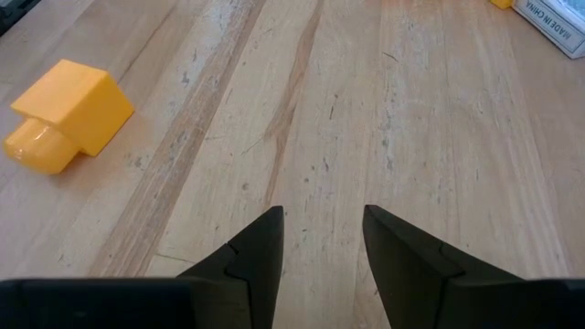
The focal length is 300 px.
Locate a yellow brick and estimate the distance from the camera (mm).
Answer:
[66, 113], 143 mm

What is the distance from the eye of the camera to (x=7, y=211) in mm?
150

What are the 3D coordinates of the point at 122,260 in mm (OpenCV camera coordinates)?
(-80, 44, 137)

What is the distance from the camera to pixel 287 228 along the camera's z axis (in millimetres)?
144

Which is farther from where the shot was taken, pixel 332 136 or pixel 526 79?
pixel 526 79

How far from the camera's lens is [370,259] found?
0.10m

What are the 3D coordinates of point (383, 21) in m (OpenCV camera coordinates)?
(0.069, -0.112, 0.227)

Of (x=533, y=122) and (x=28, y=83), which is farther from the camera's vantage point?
(x=28, y=83)

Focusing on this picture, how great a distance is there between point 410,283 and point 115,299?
62mm

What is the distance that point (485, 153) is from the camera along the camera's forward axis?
6.51 inches

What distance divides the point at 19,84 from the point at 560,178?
0.33m

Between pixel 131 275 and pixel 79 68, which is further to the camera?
pixel 79 68

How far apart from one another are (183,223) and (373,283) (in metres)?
0.09

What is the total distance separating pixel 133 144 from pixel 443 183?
0.567 ft

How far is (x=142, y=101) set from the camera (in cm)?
18.7

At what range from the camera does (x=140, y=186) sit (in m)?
0.16

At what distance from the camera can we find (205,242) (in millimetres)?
141

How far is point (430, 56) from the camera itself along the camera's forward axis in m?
0.21
